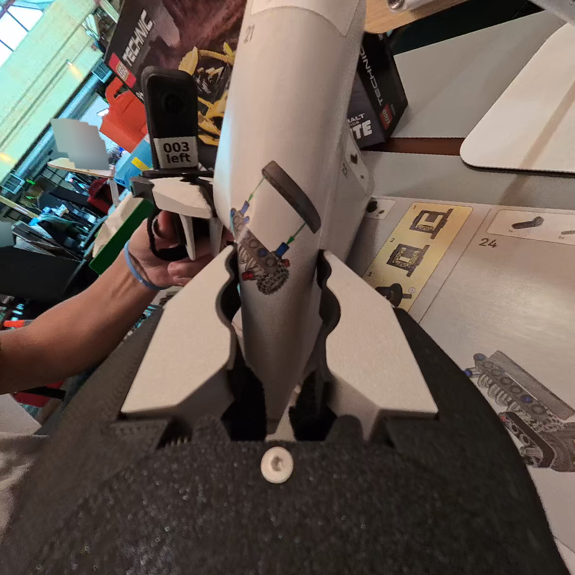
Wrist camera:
I want to know how far the point at [562, 94] is from the camera. 7.9 inches.
Estimate the distance that separates the point at [562, 94] and the point at [391, 296]. 7.7 inches.
The point at [5, 5] — depth? 159.7 inches.
How far into the scene is the point at [406, 243], counting from the camera? 8.6 inches.
Estimate the true distance between the point at [406, 243] and the point at [381, 21]. 5.9 inches.
